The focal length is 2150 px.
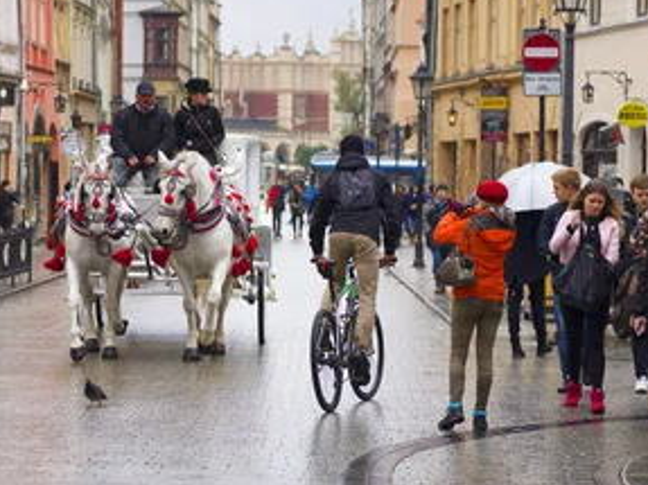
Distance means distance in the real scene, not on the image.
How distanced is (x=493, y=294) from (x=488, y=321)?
22 centimetres

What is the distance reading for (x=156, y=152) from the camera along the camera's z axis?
1942 cm

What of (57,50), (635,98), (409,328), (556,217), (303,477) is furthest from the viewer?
(57,50)

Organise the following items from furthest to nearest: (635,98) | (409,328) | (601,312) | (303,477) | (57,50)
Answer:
(57,50), (635,98), (409,328), (601,312), (303,477)

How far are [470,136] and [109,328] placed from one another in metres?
43.0

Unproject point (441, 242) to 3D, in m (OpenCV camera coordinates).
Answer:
(0.78, 0.00, 14.41)

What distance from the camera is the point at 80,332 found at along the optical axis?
18.6 m

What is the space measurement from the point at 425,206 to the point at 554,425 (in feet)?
108

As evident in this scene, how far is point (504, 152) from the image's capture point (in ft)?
181

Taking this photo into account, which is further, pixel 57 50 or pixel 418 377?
pixel 57 50

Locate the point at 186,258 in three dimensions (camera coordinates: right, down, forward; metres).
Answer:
(-1.22, 0.14, 19.09)

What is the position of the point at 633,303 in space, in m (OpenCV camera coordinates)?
(2.15, 0.42, 15.14)

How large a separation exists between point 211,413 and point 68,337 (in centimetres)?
605

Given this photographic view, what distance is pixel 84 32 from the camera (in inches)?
2973

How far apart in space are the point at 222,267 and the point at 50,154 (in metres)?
46.2

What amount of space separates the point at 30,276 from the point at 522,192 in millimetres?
13296

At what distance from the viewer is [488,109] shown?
34696mm

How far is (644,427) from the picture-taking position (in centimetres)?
1472

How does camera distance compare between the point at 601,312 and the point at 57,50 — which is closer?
the point at 601,312

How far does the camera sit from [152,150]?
66.0ft

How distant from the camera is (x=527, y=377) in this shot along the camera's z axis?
1855 centimetres

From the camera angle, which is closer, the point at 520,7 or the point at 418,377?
the point at 418,377

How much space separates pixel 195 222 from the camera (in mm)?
18950
